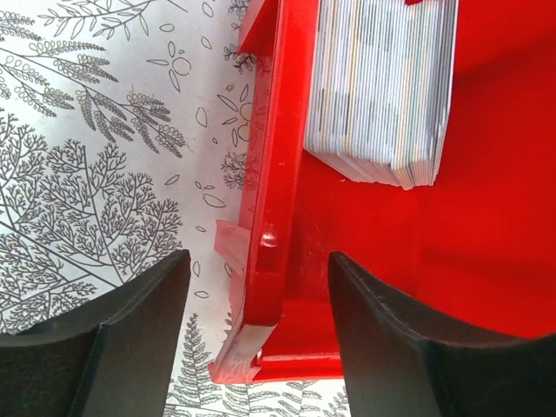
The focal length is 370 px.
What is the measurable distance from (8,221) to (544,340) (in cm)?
17.5

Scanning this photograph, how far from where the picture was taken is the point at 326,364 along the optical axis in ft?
0.498

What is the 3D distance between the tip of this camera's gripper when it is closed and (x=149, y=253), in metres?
0.052

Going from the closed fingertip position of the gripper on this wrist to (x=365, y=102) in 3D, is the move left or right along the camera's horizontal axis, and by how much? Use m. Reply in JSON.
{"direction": "right", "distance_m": 0.034}

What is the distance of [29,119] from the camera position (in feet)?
0.489

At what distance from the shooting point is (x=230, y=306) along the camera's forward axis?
0.173 metres

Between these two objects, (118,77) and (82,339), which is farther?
(118,77)

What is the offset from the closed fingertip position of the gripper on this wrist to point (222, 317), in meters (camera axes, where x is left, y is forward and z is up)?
(0.019, 0.025, -0.031)

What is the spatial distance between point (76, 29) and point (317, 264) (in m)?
0.150

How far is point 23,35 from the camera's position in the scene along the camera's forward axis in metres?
0.148

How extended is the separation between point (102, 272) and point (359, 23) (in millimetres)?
138

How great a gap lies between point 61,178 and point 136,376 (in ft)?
0.331

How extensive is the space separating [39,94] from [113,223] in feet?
0.200

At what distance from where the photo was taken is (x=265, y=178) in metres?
0.099

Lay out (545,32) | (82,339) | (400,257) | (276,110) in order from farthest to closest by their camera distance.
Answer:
1. (400,257)
2. (545,32)
3. (276,110)
4. (82,339)

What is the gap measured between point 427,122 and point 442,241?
8.9 centimetres

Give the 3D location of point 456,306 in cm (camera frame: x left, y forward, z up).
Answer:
(-8.4, 17.8, -4.6)

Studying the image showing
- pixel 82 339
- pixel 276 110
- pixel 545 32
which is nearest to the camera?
pixel 82 339

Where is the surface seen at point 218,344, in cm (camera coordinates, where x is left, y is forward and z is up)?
(2.8, 17.3, -6.4)

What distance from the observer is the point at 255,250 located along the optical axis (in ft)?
0.327

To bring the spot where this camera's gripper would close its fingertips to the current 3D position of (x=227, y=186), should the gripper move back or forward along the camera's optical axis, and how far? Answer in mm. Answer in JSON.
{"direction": "forward", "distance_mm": 25}

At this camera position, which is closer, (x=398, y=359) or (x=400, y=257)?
(x=398, y=359)

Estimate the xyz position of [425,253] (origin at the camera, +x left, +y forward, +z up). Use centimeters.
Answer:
(-7.7, 19.9, -2.4)

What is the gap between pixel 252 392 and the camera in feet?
0.586

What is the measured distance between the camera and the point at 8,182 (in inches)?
5.79

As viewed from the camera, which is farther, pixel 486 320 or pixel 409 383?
pixel 486 320

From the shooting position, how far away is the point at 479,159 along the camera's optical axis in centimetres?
16.6
